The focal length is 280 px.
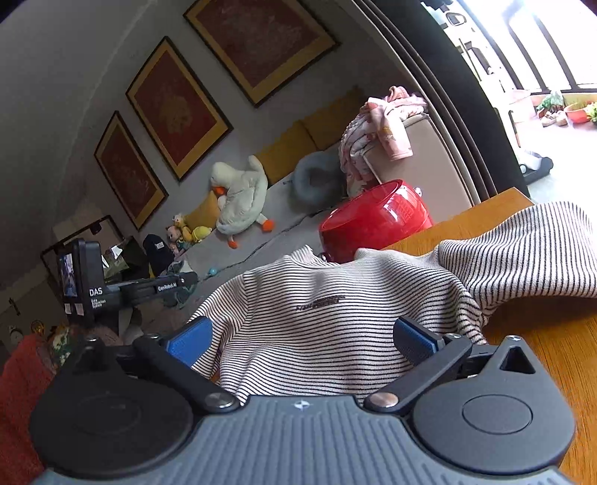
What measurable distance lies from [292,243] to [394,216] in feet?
2.402

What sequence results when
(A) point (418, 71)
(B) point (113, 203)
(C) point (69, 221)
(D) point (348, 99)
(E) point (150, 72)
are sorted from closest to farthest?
(A) point (418, 71), (D) point (348, 99), (E) point (150, 72), (B) point (113, 203), (C) point (69, 221)

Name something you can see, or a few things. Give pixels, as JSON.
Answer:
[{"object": "wooden table", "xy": [560, 343]}, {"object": "striped shirt", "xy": [320, 320]}]

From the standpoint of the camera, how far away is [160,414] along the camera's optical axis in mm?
48

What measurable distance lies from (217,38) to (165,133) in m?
0.881

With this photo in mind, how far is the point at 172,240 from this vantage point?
2.352 m

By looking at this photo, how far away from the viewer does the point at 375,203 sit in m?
0.570

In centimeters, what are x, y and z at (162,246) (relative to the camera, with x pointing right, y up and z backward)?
(-126.0, 6.5, -230.6)

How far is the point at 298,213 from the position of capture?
1569 millimetres

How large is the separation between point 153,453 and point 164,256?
2.579 m

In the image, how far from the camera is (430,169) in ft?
2.330

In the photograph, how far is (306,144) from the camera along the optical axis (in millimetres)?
1568

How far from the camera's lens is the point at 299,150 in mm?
1591

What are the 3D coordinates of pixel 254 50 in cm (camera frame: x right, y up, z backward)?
(-30.4, 131.6, -144.1)

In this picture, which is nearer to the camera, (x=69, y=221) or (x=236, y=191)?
(x=236, y=191)

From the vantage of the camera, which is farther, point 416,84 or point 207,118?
point 207,118

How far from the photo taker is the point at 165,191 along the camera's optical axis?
2.195 m

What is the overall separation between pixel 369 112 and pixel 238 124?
1.252 metres
